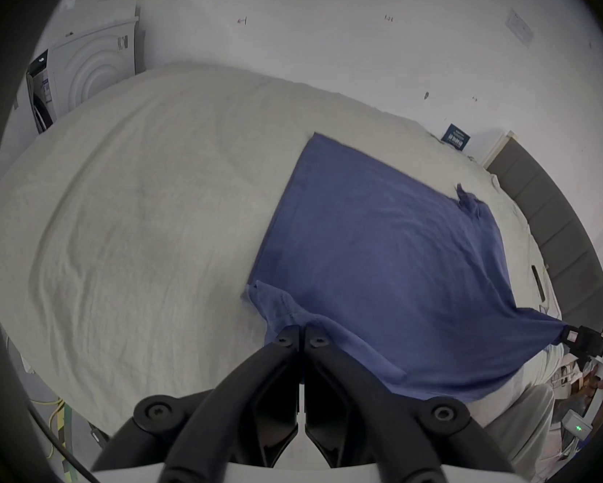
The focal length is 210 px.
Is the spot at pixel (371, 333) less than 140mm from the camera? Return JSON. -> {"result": false}
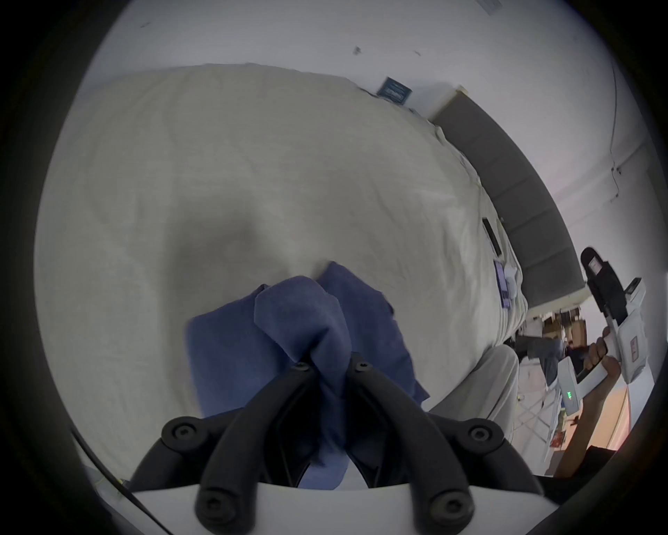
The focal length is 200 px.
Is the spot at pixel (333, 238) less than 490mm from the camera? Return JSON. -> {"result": true}
